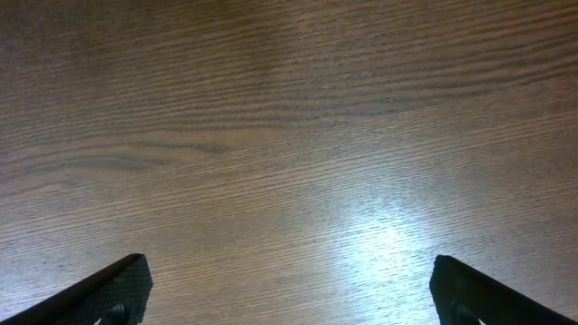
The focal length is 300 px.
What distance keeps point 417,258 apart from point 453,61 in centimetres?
13.6

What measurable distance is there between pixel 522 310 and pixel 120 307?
0.097 metres

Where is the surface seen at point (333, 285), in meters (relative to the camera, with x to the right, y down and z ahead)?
(0.033, 0.090, 0.215)

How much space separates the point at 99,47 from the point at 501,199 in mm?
272

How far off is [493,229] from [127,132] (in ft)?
0.836

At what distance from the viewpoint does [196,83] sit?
0.170 meters

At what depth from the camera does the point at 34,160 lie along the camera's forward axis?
0.177 metres

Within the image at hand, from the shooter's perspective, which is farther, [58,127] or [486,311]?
[58,127]

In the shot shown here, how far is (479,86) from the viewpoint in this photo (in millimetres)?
181

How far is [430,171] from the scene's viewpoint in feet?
0.640

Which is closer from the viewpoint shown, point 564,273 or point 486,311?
point 486,311

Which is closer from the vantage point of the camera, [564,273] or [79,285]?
[79,285]

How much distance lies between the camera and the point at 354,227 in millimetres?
203

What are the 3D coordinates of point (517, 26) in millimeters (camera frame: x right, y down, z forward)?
(135, -80, 173)

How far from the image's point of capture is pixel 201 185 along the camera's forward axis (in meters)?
0.188

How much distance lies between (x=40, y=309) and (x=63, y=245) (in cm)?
16.8

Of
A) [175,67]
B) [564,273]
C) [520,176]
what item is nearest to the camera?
[175,67]

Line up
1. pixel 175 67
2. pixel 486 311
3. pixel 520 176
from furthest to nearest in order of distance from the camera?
pixel 520 176, pixel 175 67, pixel 486 311

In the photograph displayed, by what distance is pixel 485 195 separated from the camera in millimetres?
202

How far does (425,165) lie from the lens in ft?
0.636

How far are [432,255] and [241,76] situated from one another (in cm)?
18.1

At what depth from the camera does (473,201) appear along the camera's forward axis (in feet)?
0.667

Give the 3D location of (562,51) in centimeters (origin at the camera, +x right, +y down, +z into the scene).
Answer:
(16.6, -6.8, 17.9)
